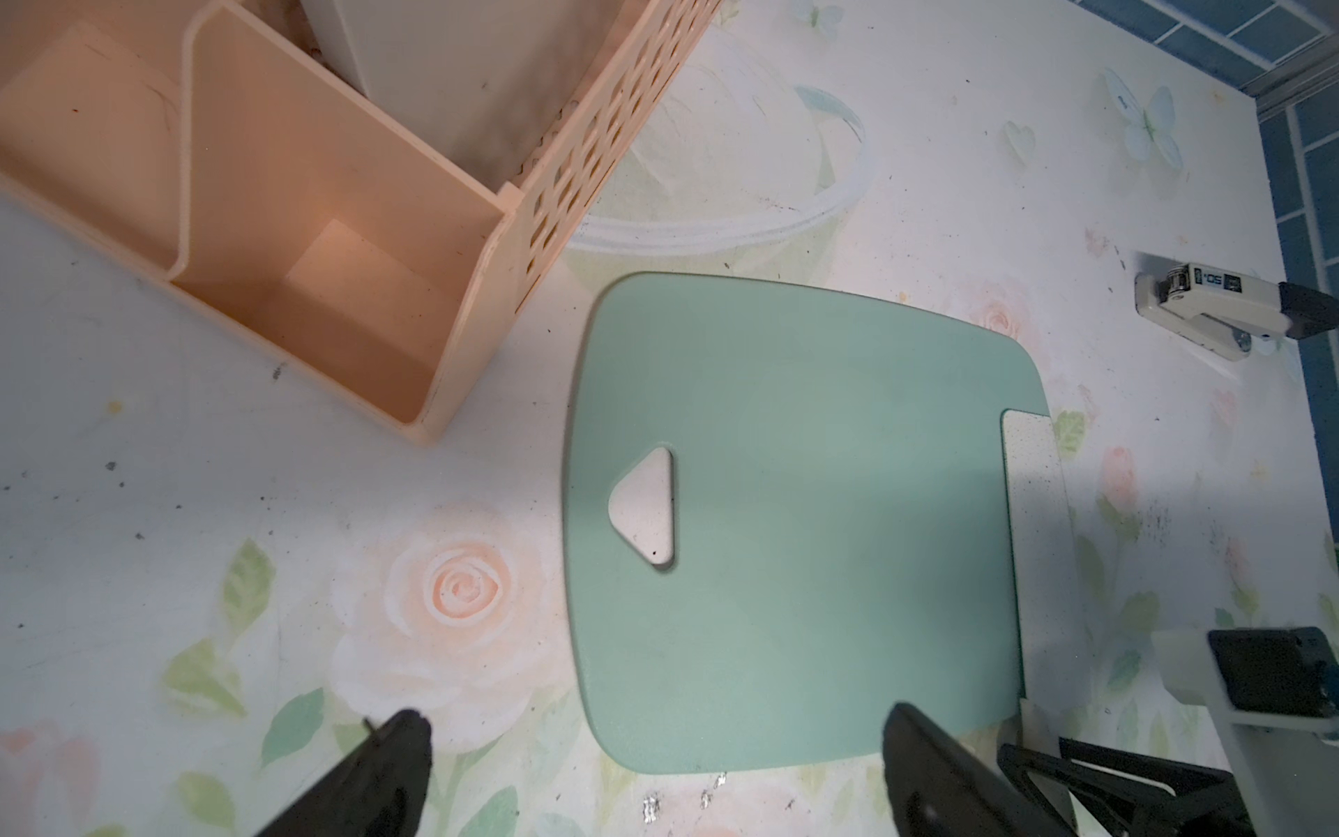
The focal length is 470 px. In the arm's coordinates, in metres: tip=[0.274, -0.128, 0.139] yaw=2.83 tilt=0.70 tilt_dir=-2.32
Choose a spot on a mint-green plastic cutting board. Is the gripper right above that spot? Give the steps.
Mint-green plastic cutting board: at (830, 602)
Where the gripper would land: (562, 594)
Error right in the picture: about 0.146 m
Error up in the picture: about -0.011 m
Picture right, in the arm's axes = (cos(yaw), sin(yaw)) = (cos(2.83), sin(2.83)) = (-0.952, 0.307)
Picture up, in the arm's axes = (-sin(yaw), cos(yaw)) = (-0.307, -0.952)
Move = error right * picture right + error up * picture up = 0.146 * (-0.952, 0.307) + (-0.011) * (-0.307, -0.952) = (-0.136, 0.055) m
New position = tip + move = (0.274, -0.128) + (-0.136, 0.055) = (0.138, -0.073) m
Length of the move = sqrt((-0.136)^2 + 0.055^2) = 0.147 m
Lined up (within 0.02 m)? 0.147 >= 0.02, so no
